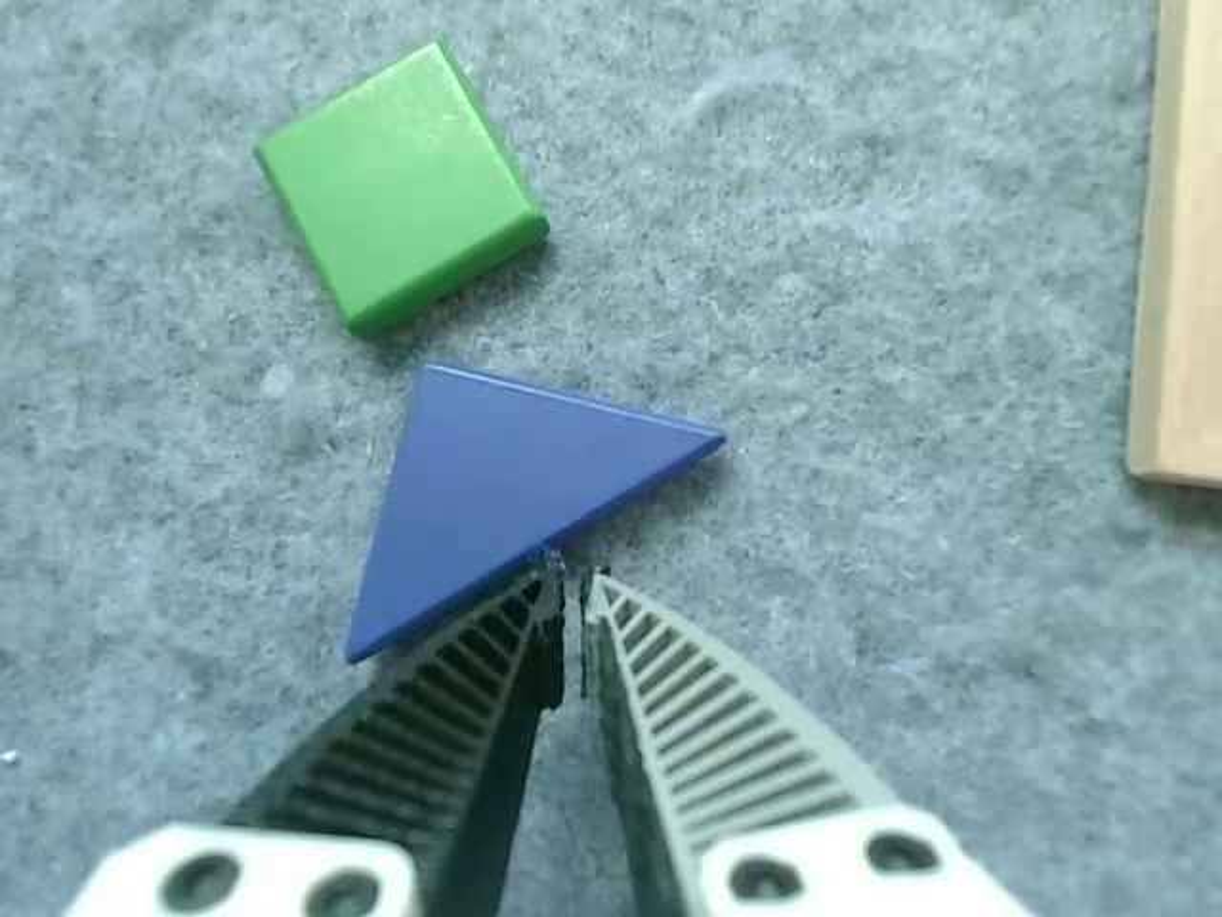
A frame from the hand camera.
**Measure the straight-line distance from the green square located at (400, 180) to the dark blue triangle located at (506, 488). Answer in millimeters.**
~51 mm

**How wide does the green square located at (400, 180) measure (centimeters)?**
~3.5 cm

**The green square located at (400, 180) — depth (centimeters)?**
~13.4 cm

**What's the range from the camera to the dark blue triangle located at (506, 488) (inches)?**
~5.0 in

